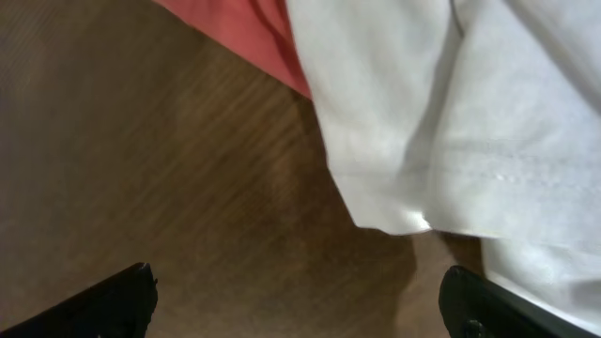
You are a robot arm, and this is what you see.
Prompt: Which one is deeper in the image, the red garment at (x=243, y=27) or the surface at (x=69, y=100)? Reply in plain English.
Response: The surface at (x=69, y=100) sits farther back.

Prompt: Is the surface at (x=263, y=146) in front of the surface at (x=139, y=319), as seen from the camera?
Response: No.

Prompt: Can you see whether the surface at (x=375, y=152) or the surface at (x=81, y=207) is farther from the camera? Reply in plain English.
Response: My answer is the surface at (x=81, y=207).

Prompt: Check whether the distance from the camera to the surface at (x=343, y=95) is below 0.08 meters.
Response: No.

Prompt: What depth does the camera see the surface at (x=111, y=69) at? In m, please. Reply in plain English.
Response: The surface at (x=111, y=69) sits about 0.137 meters away.

